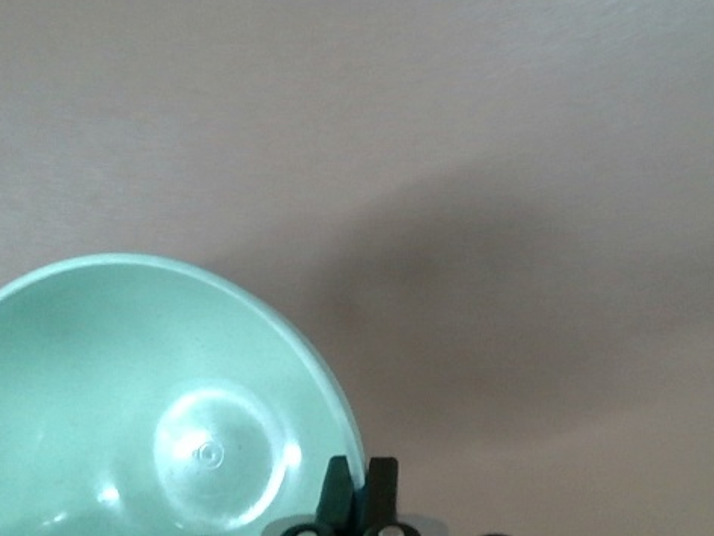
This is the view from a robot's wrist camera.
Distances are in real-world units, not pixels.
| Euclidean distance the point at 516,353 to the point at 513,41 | 14.1 cm |
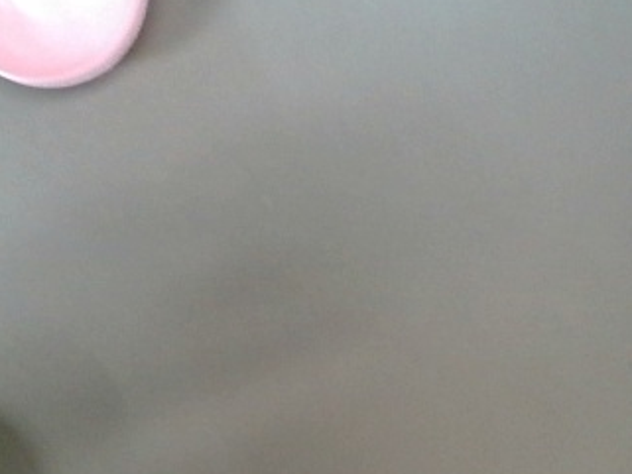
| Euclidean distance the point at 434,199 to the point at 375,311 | 9.4 cm |
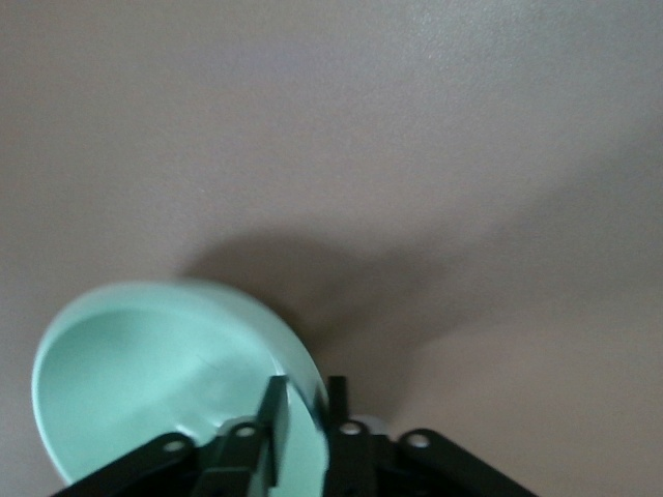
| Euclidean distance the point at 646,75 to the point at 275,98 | 15.4 cm |
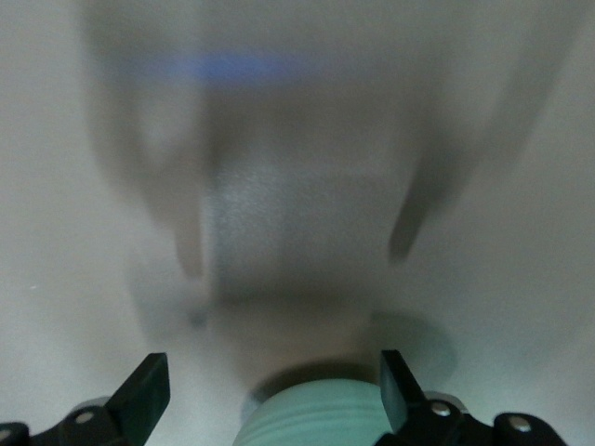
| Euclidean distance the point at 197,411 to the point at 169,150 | 18.8 cm |
